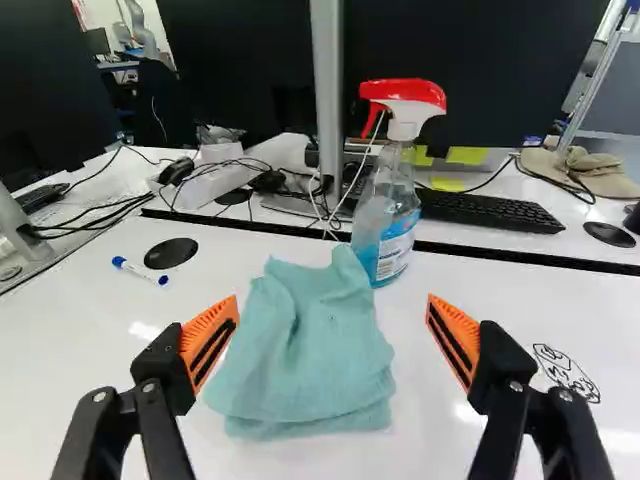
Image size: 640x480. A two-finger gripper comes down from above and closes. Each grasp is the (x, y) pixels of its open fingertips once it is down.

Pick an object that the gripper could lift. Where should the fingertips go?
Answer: [[130, 279], [149, 265]]

